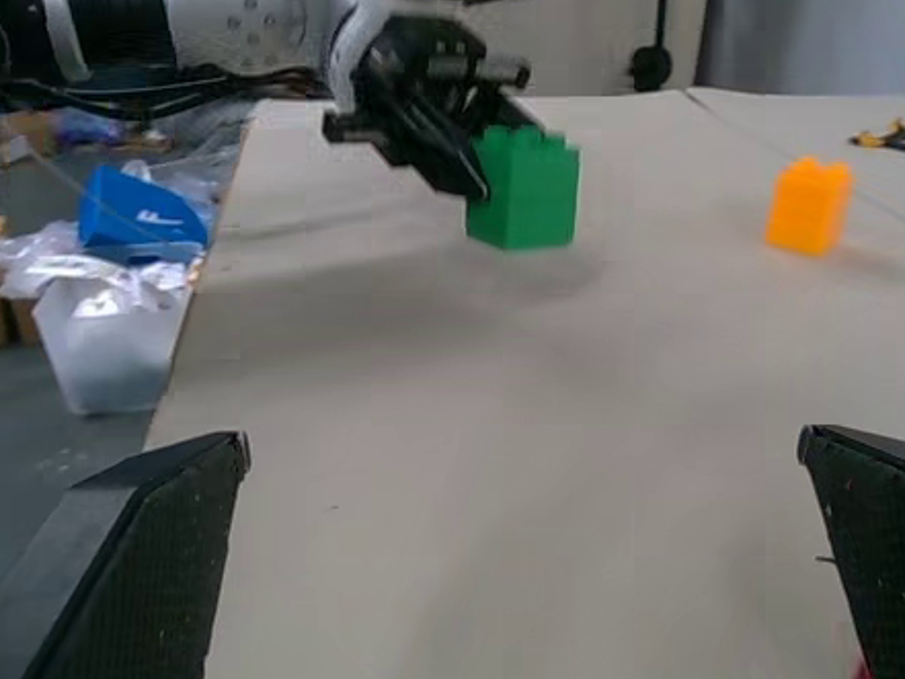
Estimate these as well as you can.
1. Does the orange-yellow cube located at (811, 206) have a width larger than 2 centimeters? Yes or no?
Yes
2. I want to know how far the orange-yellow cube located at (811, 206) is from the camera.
41.5 centimeters
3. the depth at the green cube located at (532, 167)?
35.7 centimeters
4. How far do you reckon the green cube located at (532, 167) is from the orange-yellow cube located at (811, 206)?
15.7 centimeters
